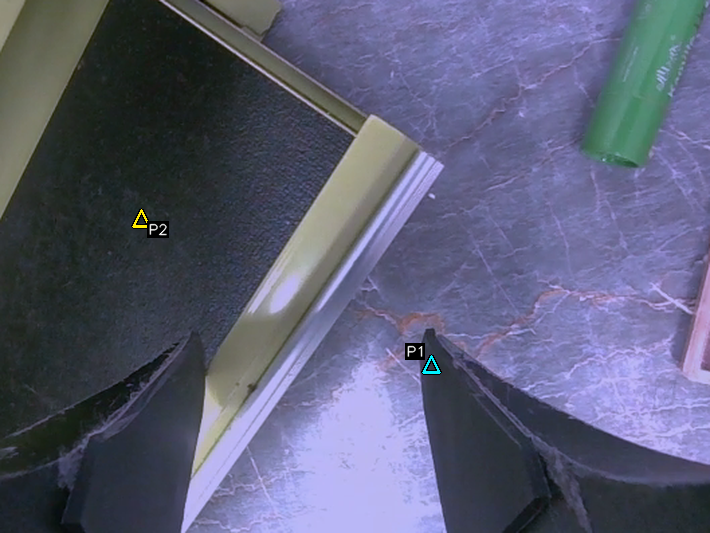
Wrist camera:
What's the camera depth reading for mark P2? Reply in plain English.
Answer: It's about 0.218 m away.
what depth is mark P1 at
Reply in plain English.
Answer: Around 0.139 m.
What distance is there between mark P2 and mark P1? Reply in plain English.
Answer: Straight line: 0.134 m.
